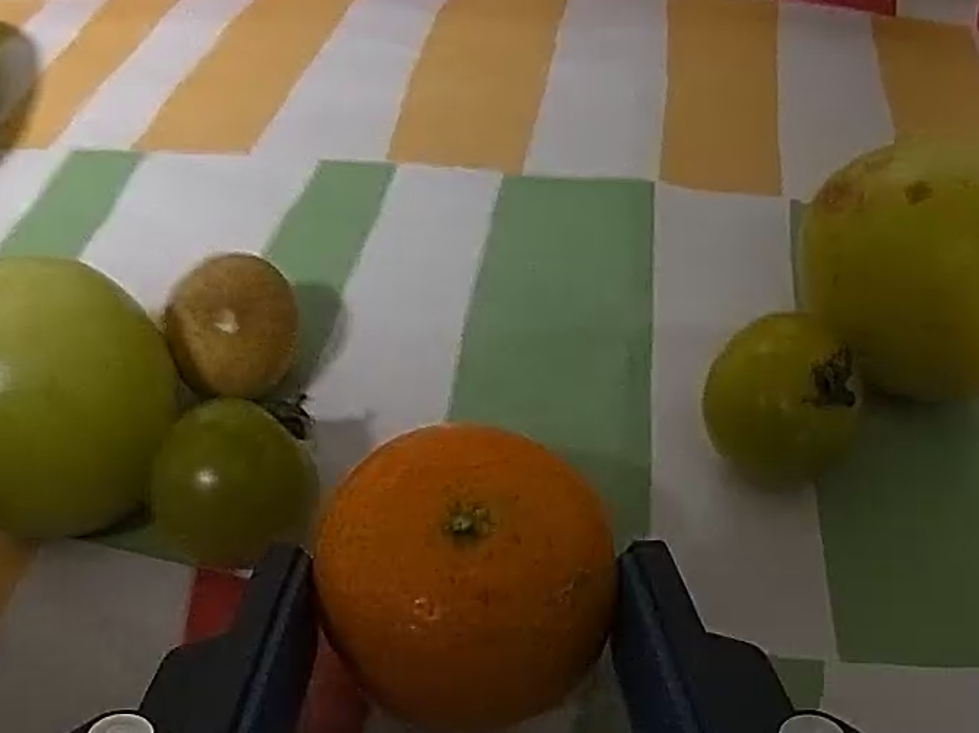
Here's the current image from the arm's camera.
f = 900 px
- I'm curious how wide the bigger orange at <462, 554> is.
Options: 3.8cm | 7.4cm
- 3.8cm
- From the camera, how far is the yellow-green fruit at <925, 250>?
Options: 13.4cm | 46.7cm | 25.0cm
- 13.4cm
- What's the depth of the bigger orange at <462, 554> in this frame?
Options: 5.1cm | 10.3cm | 1.3cm | 2.5cm
- 10.3cm
